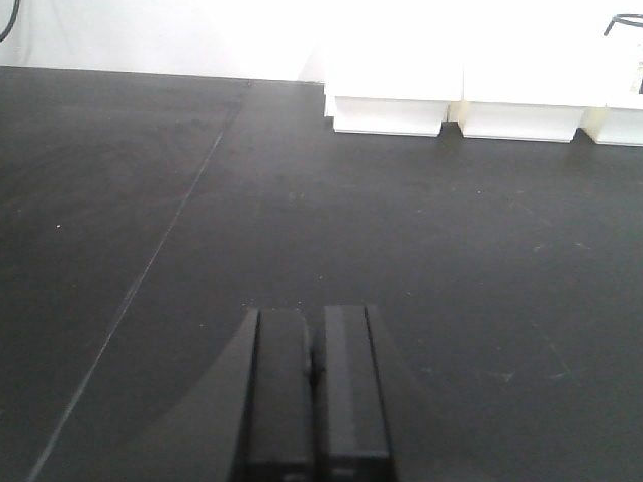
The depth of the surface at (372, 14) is seventy centimetres.
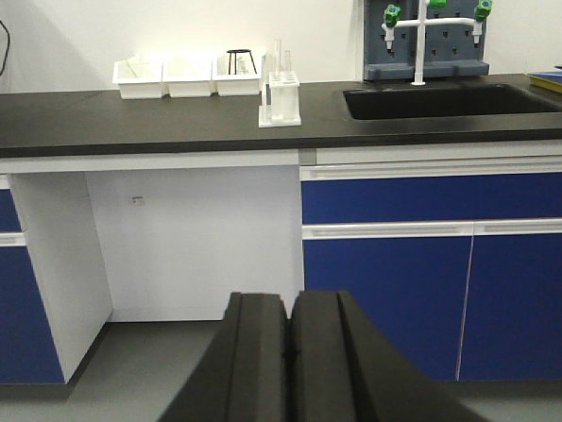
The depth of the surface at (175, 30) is one hundred sixty-three centimetres.
